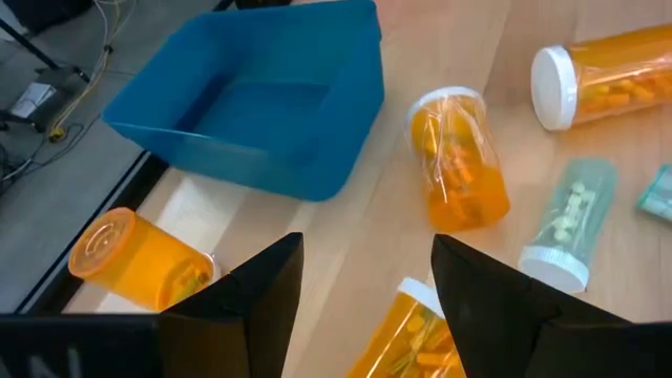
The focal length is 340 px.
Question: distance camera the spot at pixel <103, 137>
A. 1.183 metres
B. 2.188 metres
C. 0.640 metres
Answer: B

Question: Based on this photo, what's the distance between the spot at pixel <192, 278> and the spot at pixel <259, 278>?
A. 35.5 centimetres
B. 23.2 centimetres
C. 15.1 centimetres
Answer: C

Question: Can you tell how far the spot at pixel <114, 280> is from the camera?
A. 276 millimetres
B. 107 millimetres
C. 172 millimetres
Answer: C

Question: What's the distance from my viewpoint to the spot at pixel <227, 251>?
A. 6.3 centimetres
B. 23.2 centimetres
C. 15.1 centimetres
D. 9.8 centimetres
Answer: B

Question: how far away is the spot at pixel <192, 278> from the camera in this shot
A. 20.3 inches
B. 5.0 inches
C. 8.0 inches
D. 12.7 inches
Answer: C

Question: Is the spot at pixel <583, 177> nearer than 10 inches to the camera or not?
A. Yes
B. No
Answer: A

